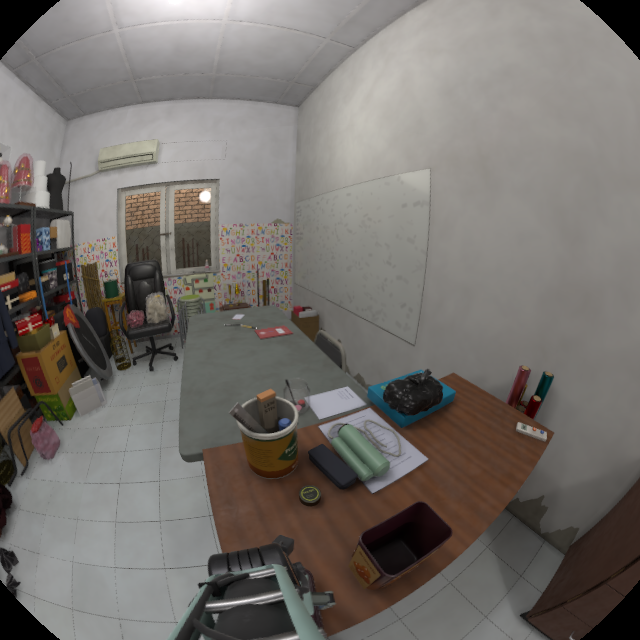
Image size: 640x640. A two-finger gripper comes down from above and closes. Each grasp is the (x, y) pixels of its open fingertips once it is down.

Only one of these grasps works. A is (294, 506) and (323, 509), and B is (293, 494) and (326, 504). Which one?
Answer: B

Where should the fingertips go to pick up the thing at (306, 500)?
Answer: [[295, 497], [324, 497]]

